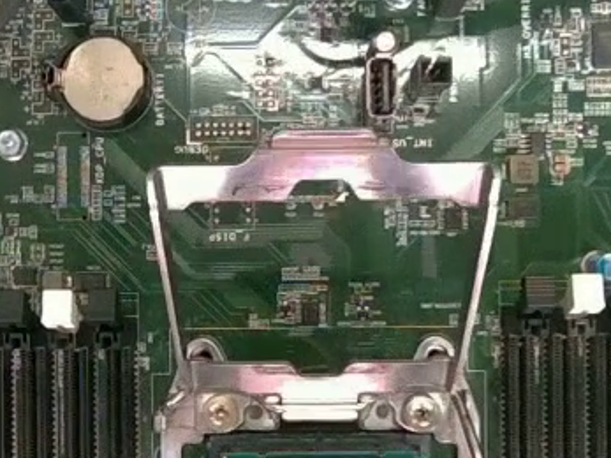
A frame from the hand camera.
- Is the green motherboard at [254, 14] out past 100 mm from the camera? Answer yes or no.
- yes
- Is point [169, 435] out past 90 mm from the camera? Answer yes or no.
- yes
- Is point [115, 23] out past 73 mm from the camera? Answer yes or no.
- yes
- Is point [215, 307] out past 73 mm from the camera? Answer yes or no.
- yes
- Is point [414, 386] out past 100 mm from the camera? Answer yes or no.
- yes
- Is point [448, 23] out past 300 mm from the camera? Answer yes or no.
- no
